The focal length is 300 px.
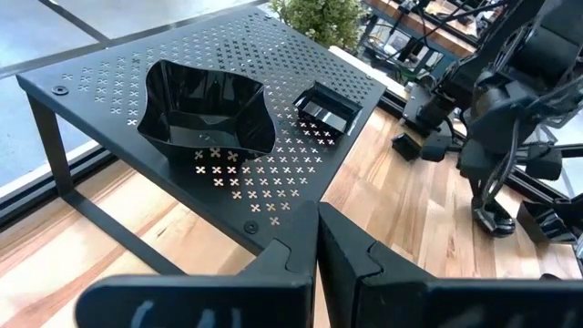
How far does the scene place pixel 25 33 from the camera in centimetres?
178.1

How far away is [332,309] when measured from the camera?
0.080m

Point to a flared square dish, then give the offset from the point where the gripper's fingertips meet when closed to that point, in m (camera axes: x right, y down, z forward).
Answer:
[205,106], offset (-0.083, -0.069, 0.134)

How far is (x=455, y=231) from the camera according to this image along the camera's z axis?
505 millimetres

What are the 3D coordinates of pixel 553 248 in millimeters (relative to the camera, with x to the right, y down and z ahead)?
(511, 160, 575)

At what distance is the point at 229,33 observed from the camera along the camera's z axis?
1.149ft

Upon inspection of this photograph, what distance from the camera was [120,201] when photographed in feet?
1.077

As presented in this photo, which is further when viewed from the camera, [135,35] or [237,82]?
[135,35]

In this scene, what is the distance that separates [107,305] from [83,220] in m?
0.333

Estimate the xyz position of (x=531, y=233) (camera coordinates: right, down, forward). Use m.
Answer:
(0.465, 0.131, 0.571)

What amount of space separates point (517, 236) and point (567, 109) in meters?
0.335

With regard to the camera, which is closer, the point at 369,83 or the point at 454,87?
the point at 369,83

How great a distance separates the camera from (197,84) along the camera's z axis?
0.232m

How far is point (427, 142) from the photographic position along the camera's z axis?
51.8 cm

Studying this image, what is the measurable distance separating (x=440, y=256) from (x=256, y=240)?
37.5 centimetres

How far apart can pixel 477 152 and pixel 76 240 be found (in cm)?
50.1

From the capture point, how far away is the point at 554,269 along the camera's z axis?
1.746ft

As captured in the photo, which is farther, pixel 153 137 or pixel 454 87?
pixel 454 87
